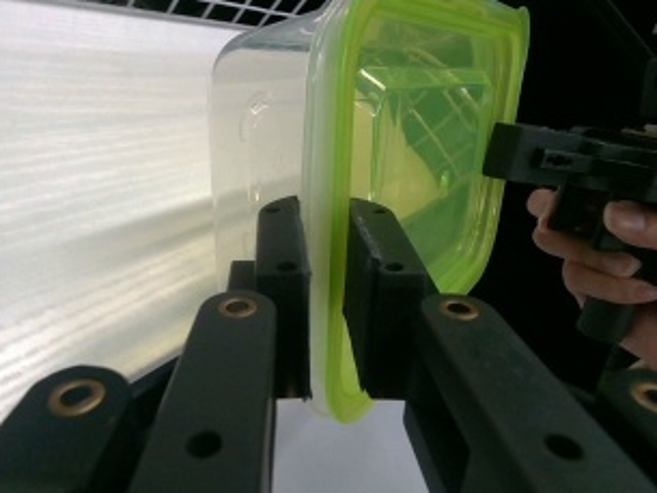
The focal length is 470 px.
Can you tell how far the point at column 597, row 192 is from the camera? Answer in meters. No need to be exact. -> Roughly 0.25 m.
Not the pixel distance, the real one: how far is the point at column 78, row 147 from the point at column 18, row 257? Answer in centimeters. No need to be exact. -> Roughly 12 cm.
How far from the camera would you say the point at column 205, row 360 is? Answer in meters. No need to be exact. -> Roughly 0.06 m.
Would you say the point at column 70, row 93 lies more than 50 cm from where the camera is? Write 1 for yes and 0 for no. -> 0
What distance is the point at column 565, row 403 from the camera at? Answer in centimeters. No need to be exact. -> Roughly 6 cm.
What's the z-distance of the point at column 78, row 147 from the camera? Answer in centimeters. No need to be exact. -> Roughly 37 cm.
